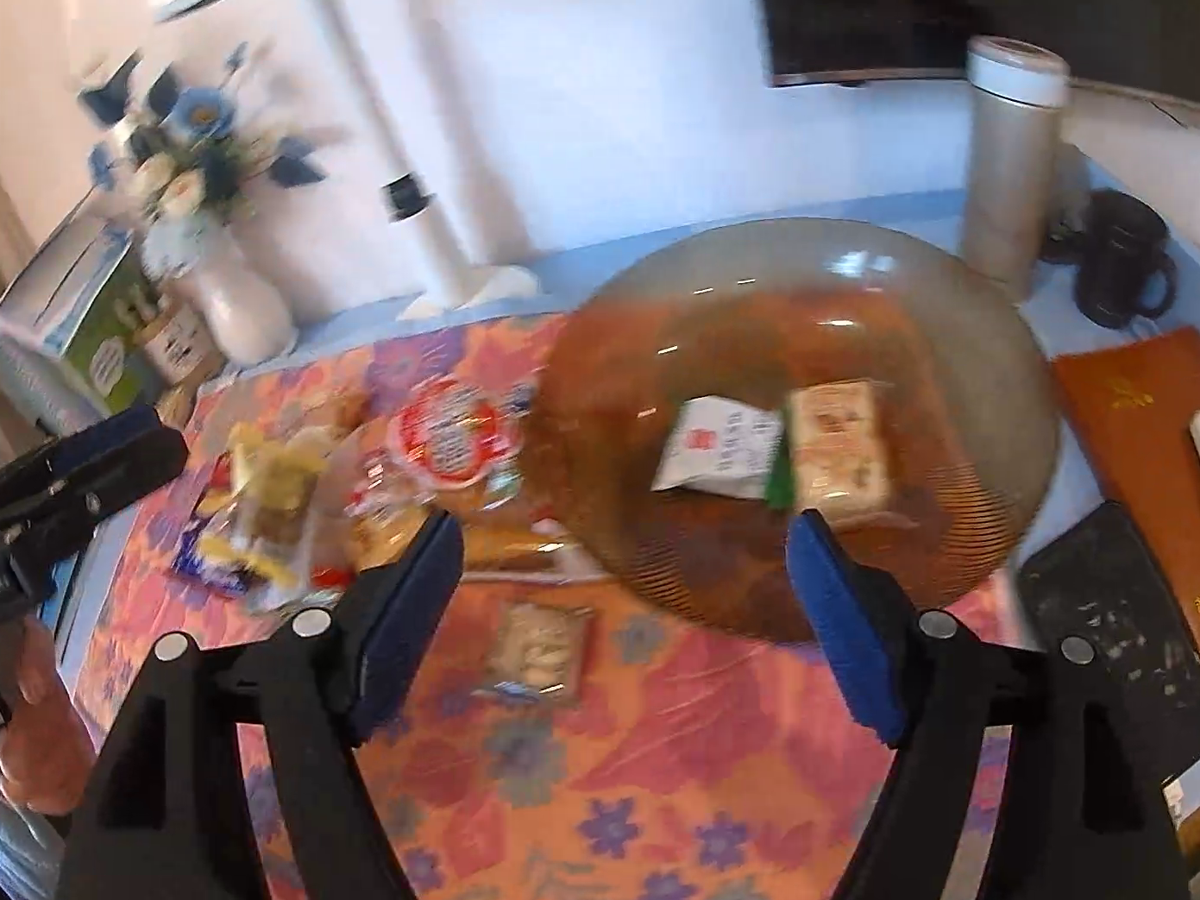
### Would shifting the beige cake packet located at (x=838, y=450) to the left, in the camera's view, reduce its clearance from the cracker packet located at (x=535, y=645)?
yes

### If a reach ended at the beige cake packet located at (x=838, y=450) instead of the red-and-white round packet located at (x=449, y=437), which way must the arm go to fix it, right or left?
left

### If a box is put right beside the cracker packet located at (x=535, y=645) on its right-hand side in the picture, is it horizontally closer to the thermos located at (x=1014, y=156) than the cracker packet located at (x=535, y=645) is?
yes

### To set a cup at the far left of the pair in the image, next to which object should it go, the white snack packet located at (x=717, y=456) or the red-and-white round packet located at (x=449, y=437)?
the red-and-white round packet

